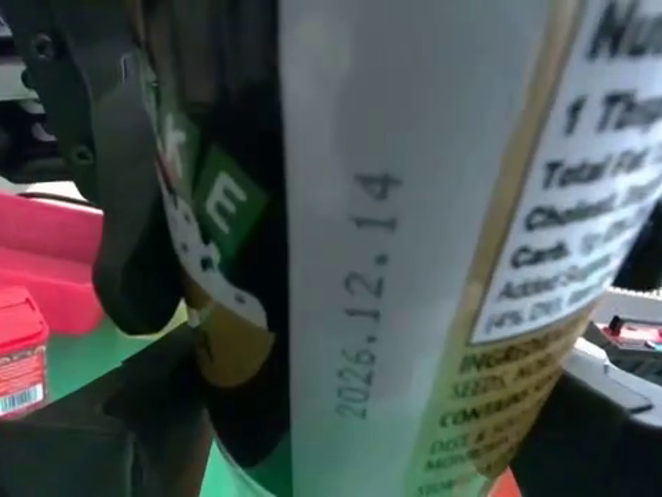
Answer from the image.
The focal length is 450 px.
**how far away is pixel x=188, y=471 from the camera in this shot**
Depth: 8.4 cm.

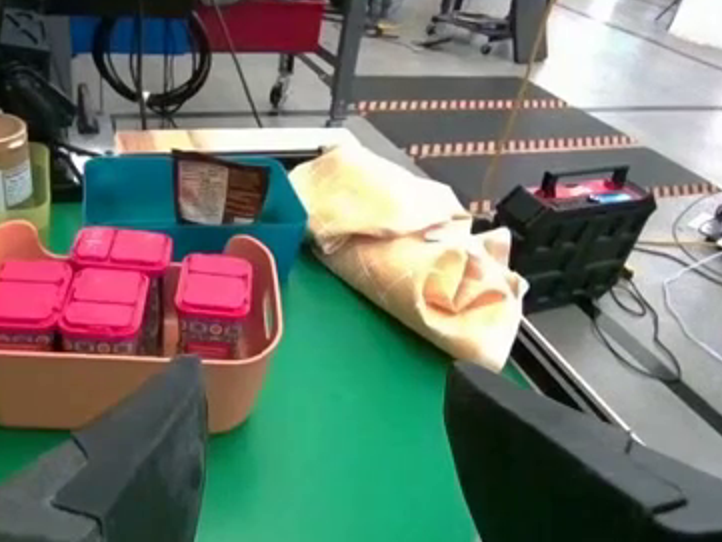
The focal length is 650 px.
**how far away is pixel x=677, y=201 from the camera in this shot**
Depth: 320.4 cm.

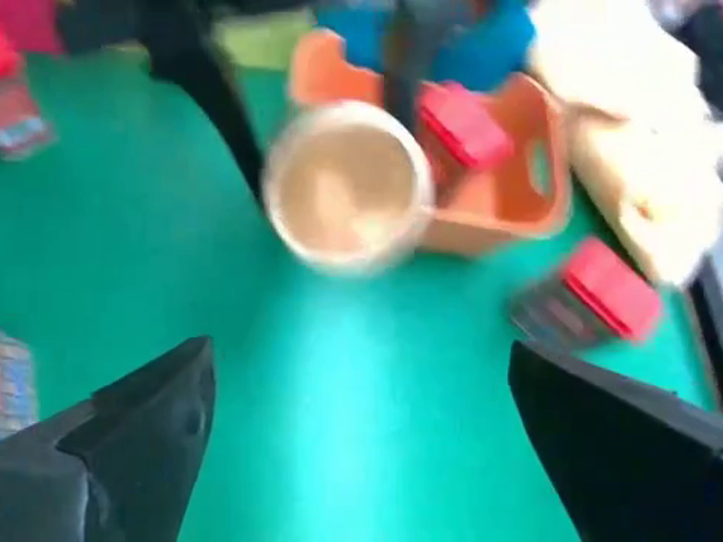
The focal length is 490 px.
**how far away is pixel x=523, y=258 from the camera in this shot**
Depth: 42.9 cm.

